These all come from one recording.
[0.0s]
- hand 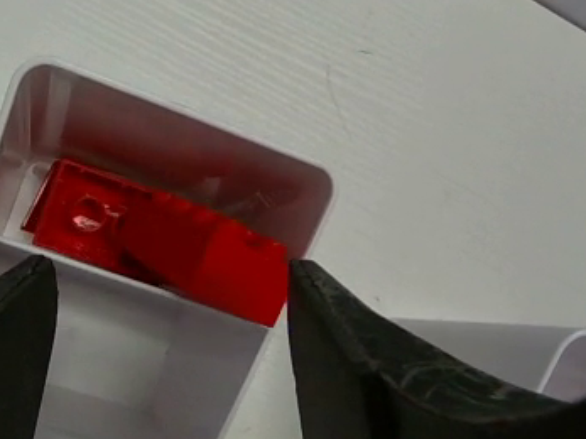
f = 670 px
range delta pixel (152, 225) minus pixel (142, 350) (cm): -9.4
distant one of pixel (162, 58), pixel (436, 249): pixel (436, 249)
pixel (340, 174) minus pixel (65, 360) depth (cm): 6.4
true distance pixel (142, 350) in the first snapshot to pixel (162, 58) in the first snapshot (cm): 14.0
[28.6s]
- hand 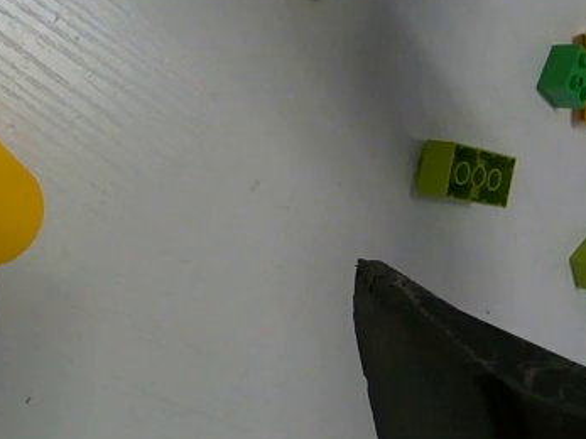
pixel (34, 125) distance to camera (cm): 24.4
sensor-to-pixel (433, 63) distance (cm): 39.2
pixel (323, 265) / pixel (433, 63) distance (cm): 13.4
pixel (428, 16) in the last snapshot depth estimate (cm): 38.2
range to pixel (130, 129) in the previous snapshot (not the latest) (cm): 19.8
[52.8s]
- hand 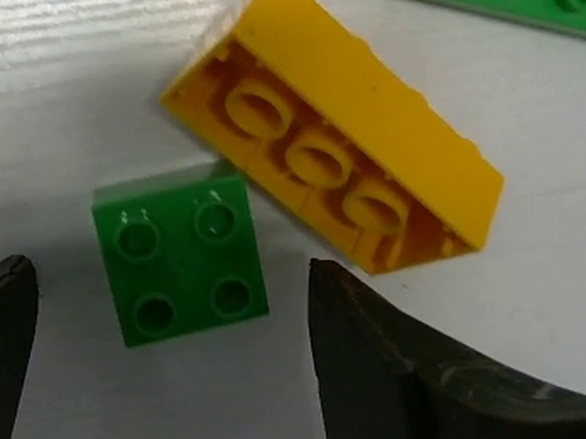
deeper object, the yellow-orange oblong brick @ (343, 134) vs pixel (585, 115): pixel (585, 115)
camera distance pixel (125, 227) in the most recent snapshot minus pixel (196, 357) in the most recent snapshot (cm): -3.1
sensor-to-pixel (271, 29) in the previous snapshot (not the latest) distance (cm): 31.1
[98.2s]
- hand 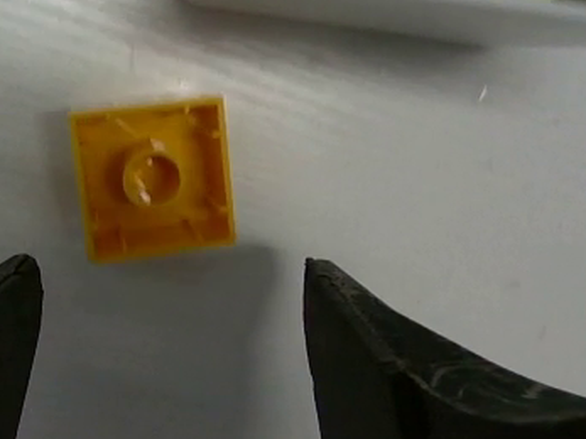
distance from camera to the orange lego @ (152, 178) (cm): 13.7
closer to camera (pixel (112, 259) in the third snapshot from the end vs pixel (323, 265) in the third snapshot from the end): pixel (112, 259) in the third snapshot from the end
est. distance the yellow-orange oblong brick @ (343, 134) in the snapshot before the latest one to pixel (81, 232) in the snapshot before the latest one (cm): 6.5
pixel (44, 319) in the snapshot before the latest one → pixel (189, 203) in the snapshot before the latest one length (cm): 4.8
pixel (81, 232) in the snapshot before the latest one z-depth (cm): 14.6
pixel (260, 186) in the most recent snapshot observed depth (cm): 16.5
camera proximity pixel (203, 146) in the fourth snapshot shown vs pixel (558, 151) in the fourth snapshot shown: pixel (203, 146) in the fourth snapshot shown
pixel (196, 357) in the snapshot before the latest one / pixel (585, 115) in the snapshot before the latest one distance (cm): 11.2
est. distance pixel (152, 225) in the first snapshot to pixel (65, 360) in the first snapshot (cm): 11.4
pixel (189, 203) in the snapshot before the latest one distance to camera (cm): 13.2
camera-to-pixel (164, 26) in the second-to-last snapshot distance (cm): 14.0
